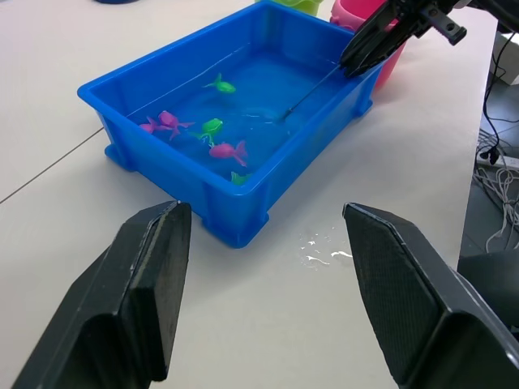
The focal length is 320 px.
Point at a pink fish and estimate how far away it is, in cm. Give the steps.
Location: (222, 150)
Edges: (216, 145), (246, 154)
Size in the image = sqrt((246 - 216)**2 + (154 - 145)**2) = 31 px
Actual size ~ 3.2 cm
Distance from the camera = focal length * actual size / size in the image = 320 * 3.2 / 31 = 33.0 cm
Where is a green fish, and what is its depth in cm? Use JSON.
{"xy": [224, 87], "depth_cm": 37.8}
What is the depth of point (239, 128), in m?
0.353
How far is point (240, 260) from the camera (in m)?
0.270
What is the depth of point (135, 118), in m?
0.323
